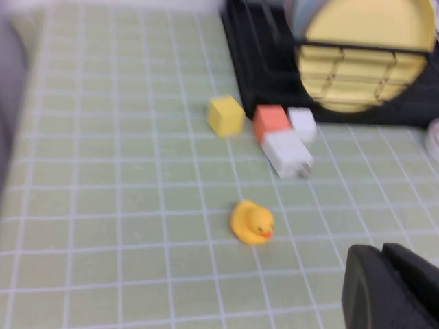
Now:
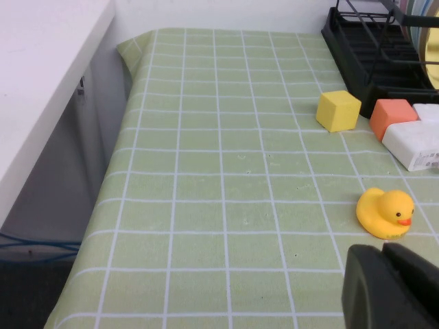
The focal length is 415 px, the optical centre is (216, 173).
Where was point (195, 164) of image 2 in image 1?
[93, 176]
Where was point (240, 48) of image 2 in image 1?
[139, 32]
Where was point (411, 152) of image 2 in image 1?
[280, 162]
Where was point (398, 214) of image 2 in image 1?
[259, 229]
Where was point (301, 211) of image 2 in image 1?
[187, 221]
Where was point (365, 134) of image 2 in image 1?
[249, 138]
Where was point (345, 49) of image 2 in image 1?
[238, 43]
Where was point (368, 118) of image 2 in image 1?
[252, 120]
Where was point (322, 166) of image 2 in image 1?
[208, 173]
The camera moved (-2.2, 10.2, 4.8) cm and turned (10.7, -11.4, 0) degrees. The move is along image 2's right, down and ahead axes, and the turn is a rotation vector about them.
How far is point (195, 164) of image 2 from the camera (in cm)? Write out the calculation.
Match in image 1: (93, 176)
Lens distortion: small
Without the rotation = (93, 176) rotated by (-10.7, 11.4, 0) degrees = (178, 253)
Shift in y = 253 - 164 = 89 px
Pixels from centre = 253 - 173 = 80 px
Depth = (focal length × move down - pixels from centre × move ahead) / shift = (415 × 10.2 - 80 × 4.8) / 89 = (4233 - 384) / 89 = 3849 / 89 = 43.2 cm
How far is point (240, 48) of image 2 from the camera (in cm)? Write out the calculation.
Match in image 1: (139, 32)
Lens distortion: small
Without the rotation = (139, 32) rotated by (-10.7, 11.4, 0) degrees = (224, 116)
Shift in y = 116 - 48 = 68 px
Pixels from centre = 116 - 173 = -57 px
Depth = (focal length × move down - pixels from centre × move ahead) / shift = (415 × 10.2 - (-57) × 4.8) / 68 = (4233 - (-273.6)) / 68 = 4506.6 / 68 = 66.3 cm
